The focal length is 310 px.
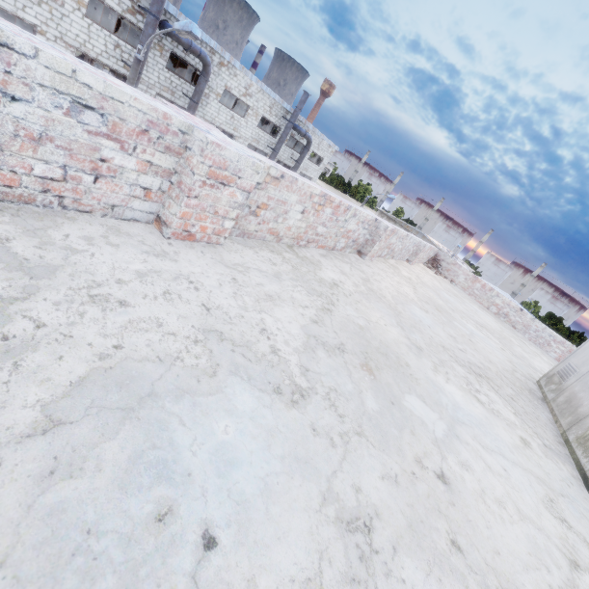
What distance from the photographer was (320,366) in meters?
2.13

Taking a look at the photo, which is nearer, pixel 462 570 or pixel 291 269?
pixel 462 570

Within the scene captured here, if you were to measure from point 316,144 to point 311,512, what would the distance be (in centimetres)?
3709

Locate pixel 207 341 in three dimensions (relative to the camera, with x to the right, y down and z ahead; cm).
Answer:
(-48, 26, 170)

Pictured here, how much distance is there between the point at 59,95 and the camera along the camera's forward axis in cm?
156

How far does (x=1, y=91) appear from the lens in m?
1.41

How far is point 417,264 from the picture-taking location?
11.5m

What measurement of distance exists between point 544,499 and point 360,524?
2071mm

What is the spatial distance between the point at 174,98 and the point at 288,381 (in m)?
24.7

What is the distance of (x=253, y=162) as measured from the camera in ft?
8.02

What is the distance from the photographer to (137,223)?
2322 mm

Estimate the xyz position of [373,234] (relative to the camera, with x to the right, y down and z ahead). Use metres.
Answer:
(1.55, -1.17, 6.05)

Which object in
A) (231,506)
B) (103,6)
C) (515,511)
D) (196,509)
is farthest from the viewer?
(103,6)

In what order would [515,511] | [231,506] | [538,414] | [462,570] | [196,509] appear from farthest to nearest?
[538,414] > [515,511] > [462,570] > [231,506] > [196,509]

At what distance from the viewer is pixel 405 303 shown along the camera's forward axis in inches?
203

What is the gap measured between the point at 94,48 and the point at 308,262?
20.8m

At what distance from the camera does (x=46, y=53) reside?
1.43 metres

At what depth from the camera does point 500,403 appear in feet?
12.1

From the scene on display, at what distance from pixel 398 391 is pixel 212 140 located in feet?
7.62

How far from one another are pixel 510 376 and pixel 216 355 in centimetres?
546

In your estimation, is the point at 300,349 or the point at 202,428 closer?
the point at 202,428

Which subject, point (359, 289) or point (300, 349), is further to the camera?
point (359, 289)

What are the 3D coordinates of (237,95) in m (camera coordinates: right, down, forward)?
(-4.35, -15.22, 23.81)
